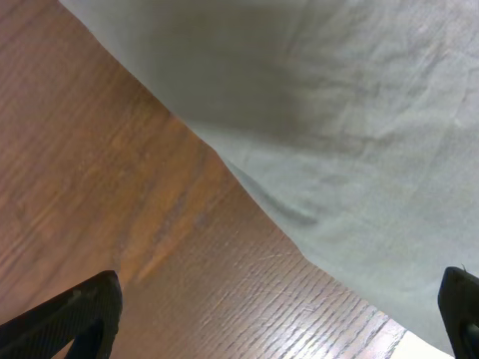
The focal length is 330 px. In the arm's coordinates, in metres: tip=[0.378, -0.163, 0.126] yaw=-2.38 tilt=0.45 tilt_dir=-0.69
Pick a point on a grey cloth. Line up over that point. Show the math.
Grey cloth: at (394, 115)
Spot straight below the gripper: (287, 238)
Gap right in the image ≈ 0.061 m
Gap up in the image ≈ 0.073 m
Image right, in the arm's axes = (cos(yaw), sin(yaw)) = (cos(-2.38), sin(-2.38)) = (-0.724, -0.690)
Image up, in the arm's axes = (-sin(yaw), cos(yaw)) = (0.690, -0.724)
Move = gap right × image right + gap up × image up = 0.061 × (-0.724, -0.690) + 0.073 × (0.690, -0.724) = (0.006, -0.095) m
New position = tip + move = (0.378, -0.163) + (0.006, -0.095) = (0.384, -0.258) m
Distance to move = √(0.006² + (-0.095)²) = 0.095 m
Lined up already (within 0.02 m)? 0.095 ≥ 0.02, so no
